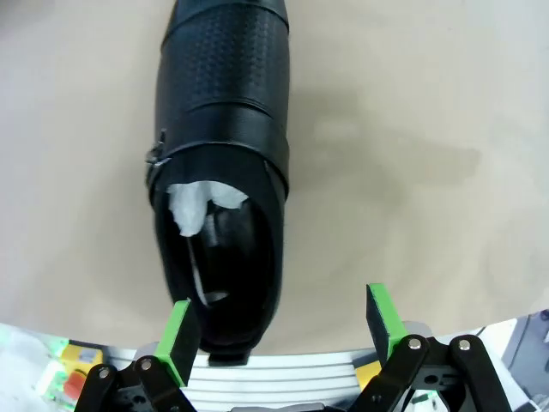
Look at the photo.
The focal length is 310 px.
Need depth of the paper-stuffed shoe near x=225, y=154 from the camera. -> The camera is 132 mm from the paper-stuffed shoe near x=225, y=154.
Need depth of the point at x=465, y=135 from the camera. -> The camera is 228 mm from the point at x=465, y=135.
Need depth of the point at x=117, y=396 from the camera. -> The camera is 82 mm from the point at x=117, y=396.
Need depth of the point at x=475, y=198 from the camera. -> The camera is 244 mm from the point at x=475, y=198.
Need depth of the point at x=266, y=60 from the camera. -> The camera is 158 mm from the point at x=266, y=60.
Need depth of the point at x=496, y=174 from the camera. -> The camera is 239 mm from the point at x=496, y=174.
